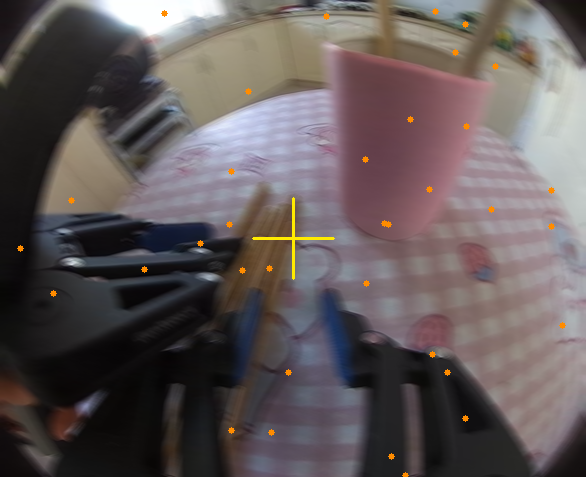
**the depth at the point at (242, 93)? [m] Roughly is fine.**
about 1.49 m

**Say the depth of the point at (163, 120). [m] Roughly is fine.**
about 0.65 m

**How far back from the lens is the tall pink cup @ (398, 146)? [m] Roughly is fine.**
about 0.08 m

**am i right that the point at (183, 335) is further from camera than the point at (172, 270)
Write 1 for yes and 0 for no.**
0

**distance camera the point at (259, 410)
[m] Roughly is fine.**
about 0.10 m

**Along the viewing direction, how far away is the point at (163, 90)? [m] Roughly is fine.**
about 0.58 m

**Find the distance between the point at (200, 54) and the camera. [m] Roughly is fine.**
about 1.02 m

